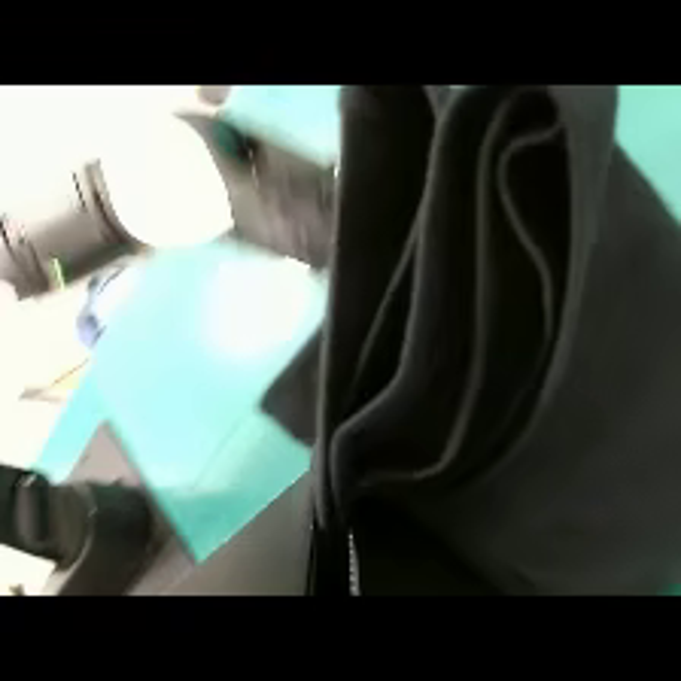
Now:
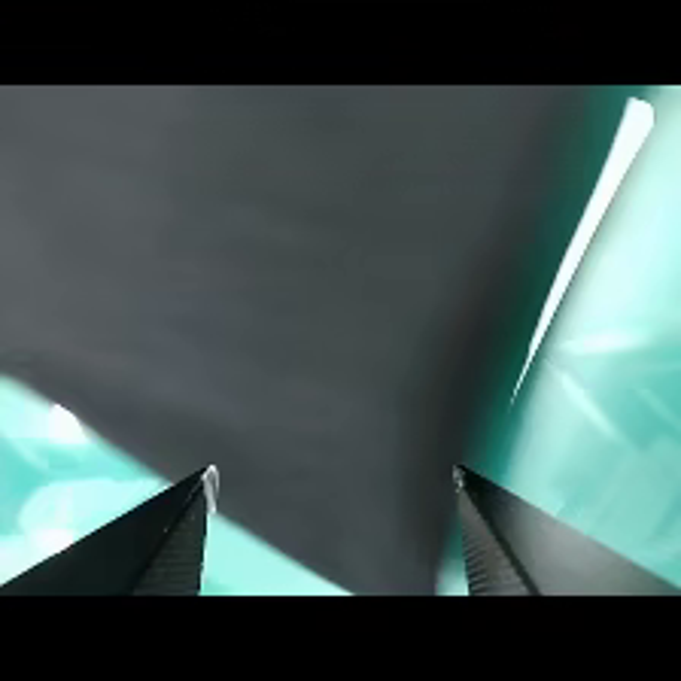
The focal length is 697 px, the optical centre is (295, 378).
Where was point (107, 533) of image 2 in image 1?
on the gripper
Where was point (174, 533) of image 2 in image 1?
on the gripper
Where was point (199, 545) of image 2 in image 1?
on the gripper
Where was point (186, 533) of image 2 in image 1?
on the gripper
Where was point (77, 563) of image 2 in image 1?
on the gripper
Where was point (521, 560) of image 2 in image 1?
on the gripper
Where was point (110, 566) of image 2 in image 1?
on the gripper
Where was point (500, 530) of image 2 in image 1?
on the gripper
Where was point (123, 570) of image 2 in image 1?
on the gripper
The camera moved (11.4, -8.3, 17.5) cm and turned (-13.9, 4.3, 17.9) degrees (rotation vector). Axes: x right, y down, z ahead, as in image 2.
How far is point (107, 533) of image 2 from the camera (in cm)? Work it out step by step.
Same point in image 1: it moves with the camera, so can't triangulate
Depth ≈ 12.6 cm
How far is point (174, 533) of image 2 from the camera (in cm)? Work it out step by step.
Same point in image 1: it moves with the camera, so can't triangulate
Depth ≈ 13.5 cm
